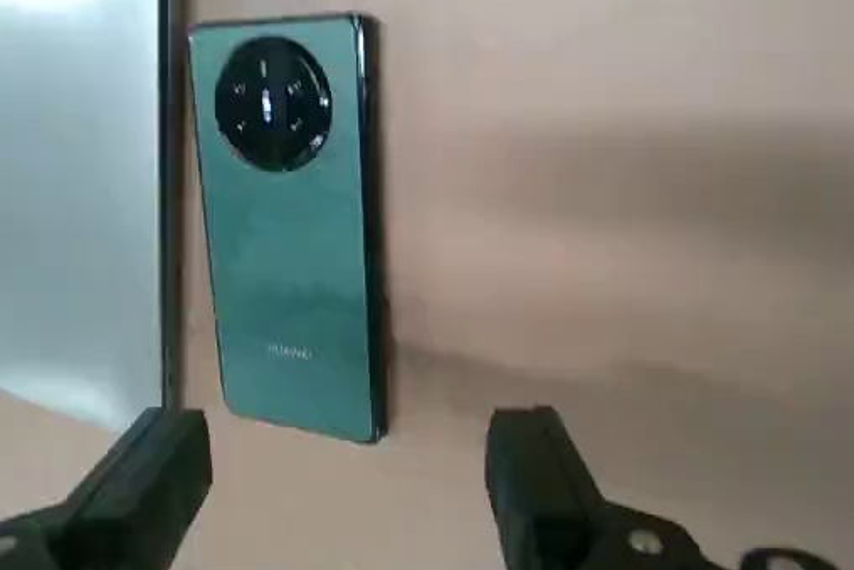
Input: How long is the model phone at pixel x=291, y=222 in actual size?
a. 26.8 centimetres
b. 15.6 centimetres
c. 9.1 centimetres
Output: b
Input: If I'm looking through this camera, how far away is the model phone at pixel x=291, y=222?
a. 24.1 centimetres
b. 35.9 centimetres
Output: a
